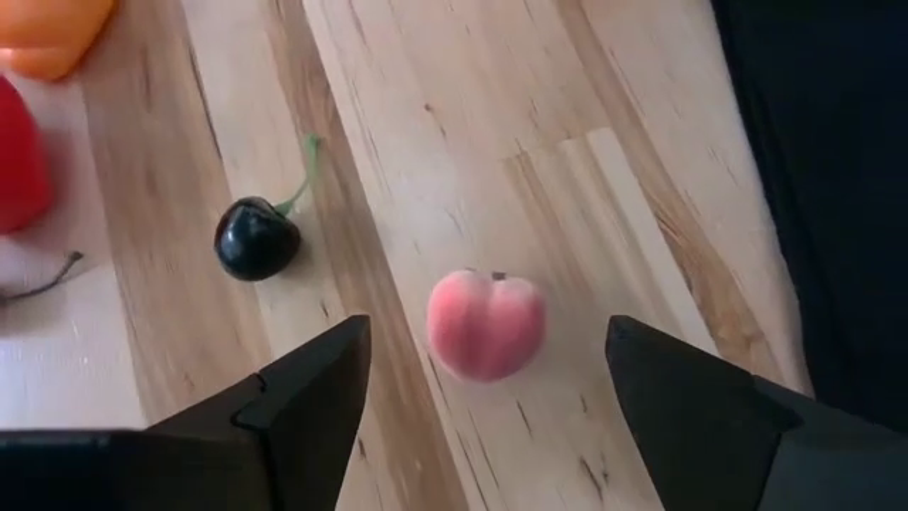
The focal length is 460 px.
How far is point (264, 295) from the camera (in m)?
0.147
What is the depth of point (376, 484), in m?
0.134
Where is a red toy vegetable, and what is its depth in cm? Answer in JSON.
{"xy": [26, 193], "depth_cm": 14.4}
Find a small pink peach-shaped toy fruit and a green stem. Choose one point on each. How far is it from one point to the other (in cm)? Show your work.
Small pink peach-shaped toy fruit: at (487, 307), depth ~ 12.1 cm
Green stem: at (314, 168), depth ~ 15.7 cm
Offset across the image ~ 7.2 cm
Depth offset = 15.7 - 12.1 = 3.6 cm
Total distance = sqrt(offset across the image**2 + depth offset**2) = sqrt(7.2**2 + 3.6**2) = 8.0 cm
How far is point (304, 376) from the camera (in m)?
0.073
